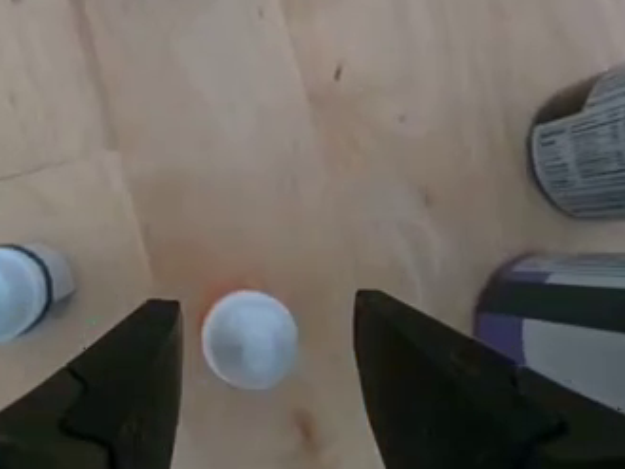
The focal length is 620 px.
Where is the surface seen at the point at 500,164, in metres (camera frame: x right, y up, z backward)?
(0.045, 0.018, -0.159)

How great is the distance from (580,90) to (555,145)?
13 millimetres

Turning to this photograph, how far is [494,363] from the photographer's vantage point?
0.081 m

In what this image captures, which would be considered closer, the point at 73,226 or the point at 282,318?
the point at 282,318

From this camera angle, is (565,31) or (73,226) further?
(565,31)

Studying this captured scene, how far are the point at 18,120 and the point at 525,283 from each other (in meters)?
0.123

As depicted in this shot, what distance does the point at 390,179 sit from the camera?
0.154 metres

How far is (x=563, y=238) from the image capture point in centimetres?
16.1

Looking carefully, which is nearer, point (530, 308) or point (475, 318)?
point (530, 308)

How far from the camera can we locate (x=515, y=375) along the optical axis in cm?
7.8

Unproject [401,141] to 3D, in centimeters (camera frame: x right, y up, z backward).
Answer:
(2.1, 2.3, -15.4)

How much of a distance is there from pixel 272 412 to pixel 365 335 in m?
0.056

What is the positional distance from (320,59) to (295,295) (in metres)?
0.058

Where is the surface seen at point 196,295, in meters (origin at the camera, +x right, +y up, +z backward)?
(-0.028, -0.015, -0.145)

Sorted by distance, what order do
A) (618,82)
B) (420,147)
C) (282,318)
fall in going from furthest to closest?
(420,147)
(618,82)
(282,318)

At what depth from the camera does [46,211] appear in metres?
0.139

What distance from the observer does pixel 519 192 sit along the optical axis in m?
0.159

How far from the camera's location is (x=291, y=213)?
14.9 cm

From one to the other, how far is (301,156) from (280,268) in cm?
2.8

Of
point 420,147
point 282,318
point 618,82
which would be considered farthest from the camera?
point 420,147

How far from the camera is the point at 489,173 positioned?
158 mm

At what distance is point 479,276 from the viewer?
0.516ft

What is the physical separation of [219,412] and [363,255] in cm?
5.1
